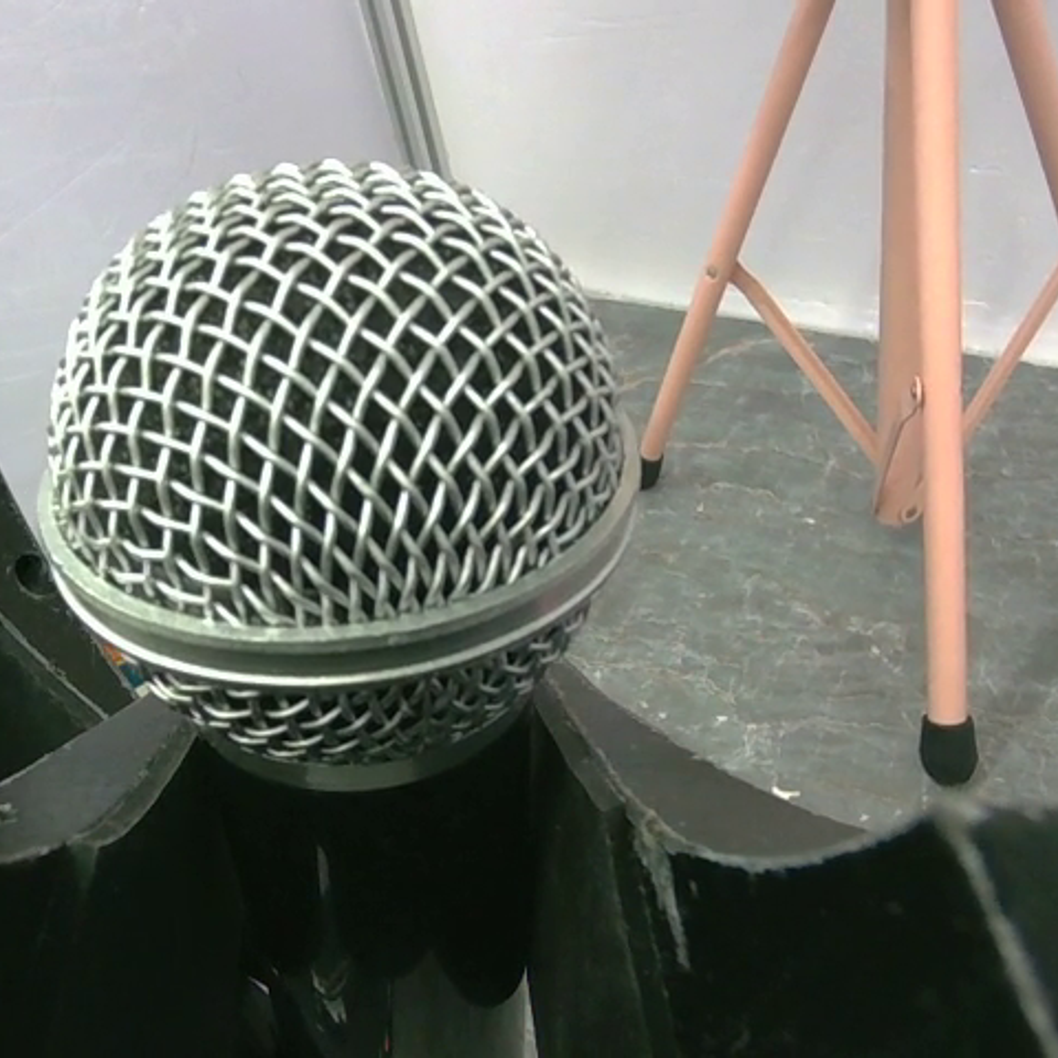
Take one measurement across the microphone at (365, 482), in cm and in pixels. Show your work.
True size ≈ 5.1 cm
Edges: (112, 259), (560, 654)
Apparent size = √((560 − 112)² + (654 − 259)²) = 597 px
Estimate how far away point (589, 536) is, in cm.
7.9
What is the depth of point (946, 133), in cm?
30.8
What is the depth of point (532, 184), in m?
0.814
